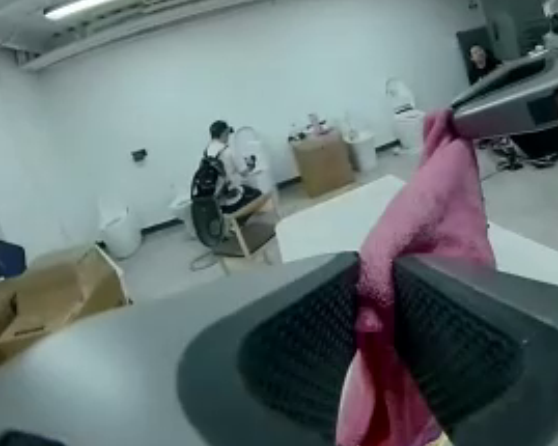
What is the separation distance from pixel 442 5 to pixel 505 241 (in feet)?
15.916

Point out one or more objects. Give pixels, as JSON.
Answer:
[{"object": "pink towel", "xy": [420, 202]}]

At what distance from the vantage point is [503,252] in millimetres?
940

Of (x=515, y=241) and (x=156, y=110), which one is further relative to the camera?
(x=156, y=110)

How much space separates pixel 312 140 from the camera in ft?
12.772

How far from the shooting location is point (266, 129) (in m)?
4.382

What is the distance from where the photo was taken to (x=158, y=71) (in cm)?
405.6

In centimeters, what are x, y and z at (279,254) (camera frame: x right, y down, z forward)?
(-0.2, 27.1, 292.9)

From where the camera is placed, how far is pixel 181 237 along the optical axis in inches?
168.01

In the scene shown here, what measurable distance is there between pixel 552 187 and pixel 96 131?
5431 millimetres

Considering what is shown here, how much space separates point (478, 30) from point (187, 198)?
523.9 centimetres

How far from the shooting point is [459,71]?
13.536ft

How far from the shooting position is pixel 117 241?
4.214m

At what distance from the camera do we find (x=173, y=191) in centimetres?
442.7

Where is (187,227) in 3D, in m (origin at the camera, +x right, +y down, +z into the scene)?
(-1.103, 0.077, 4.095)

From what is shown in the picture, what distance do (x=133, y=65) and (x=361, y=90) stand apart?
3.287m

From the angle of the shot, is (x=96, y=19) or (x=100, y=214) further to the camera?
(x=100, y=214)
